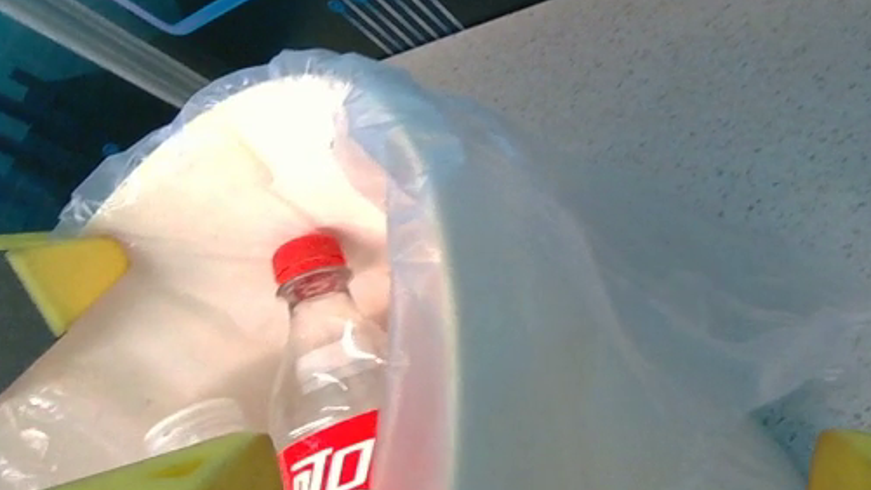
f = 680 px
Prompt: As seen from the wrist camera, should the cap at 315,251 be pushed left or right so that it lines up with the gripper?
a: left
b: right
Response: b: right

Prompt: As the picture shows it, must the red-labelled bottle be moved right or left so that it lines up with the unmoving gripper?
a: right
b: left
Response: a: right

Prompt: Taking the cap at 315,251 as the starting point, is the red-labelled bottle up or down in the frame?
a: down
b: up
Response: a: down

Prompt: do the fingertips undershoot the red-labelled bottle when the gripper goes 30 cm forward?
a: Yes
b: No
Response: b: No

